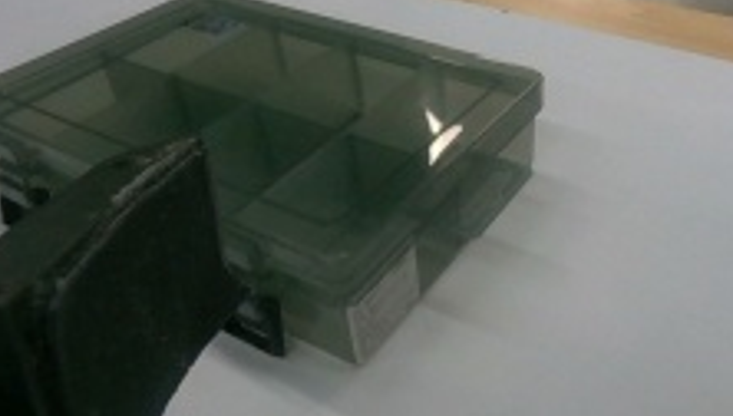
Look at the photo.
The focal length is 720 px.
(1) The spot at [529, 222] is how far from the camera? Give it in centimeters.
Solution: 28.6
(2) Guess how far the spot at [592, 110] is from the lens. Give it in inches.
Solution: 13.5
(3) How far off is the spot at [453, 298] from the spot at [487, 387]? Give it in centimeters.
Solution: 4.1
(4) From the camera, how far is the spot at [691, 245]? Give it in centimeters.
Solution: 26.2
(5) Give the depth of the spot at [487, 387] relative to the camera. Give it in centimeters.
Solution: 22.8
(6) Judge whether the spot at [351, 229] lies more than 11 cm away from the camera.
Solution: Yes
